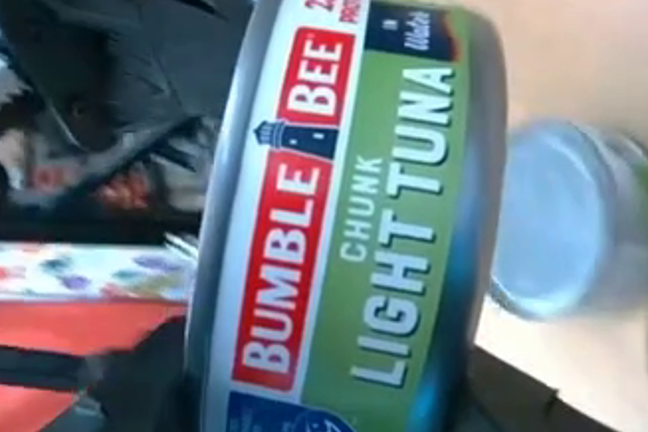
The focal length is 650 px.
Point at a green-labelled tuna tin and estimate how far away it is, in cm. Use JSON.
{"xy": [349, 224], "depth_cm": 7.6}
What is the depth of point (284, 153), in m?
0.077
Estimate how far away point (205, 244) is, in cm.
8.0
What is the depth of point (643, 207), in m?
0.241
